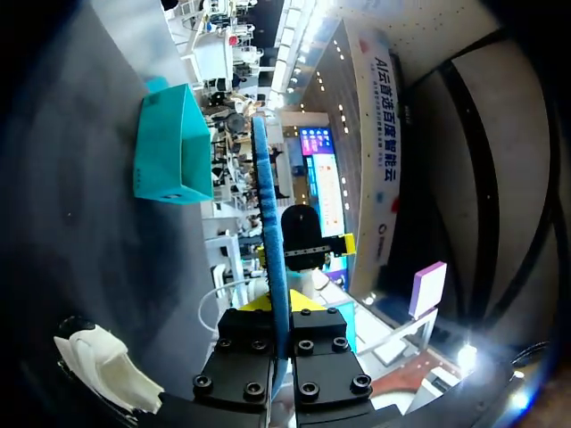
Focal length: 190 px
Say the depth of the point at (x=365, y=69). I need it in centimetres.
Estimated at 350.7 centimetres.
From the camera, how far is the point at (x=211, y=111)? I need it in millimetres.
Looks like 3687 millimetres.
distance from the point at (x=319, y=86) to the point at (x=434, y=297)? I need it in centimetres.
approx 709.6 centimetres
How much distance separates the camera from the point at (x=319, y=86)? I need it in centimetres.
Depth: 563.5 centimetres.
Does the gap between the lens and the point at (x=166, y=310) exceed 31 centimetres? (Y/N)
Y
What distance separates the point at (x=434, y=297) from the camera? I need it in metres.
Looks like 1.801 metres.
